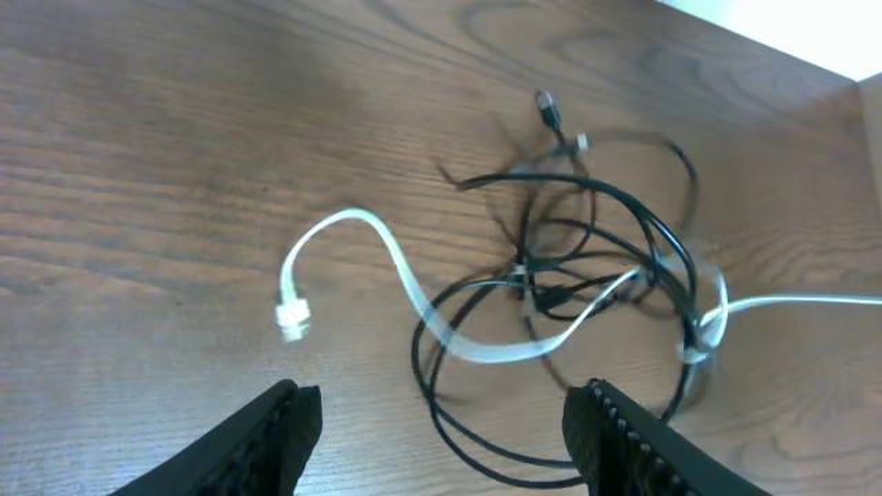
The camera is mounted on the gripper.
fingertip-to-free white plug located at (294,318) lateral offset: Left 102 mm
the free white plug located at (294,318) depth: 306 mm
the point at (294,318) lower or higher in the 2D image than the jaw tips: Higher
